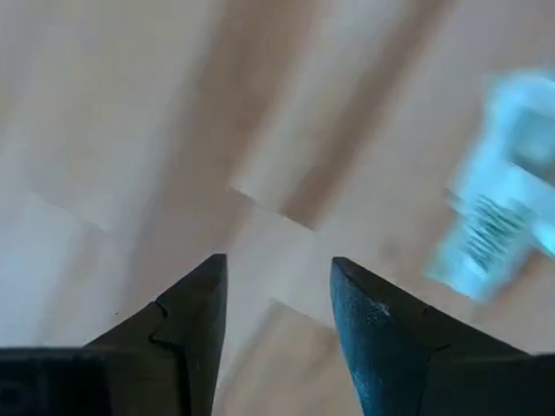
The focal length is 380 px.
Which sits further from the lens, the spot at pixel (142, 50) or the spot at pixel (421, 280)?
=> The spot at pixel (421, 280)
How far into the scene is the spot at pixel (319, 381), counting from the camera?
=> About 19.7 centimetres
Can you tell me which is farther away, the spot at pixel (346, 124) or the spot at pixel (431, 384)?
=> The spot at pixel (346, 124)
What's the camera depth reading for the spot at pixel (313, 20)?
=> About 16.1 centimetres
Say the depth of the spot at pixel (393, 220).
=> About 18.1 centimetres
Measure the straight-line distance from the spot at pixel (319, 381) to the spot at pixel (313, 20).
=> About 17.6 centimetres
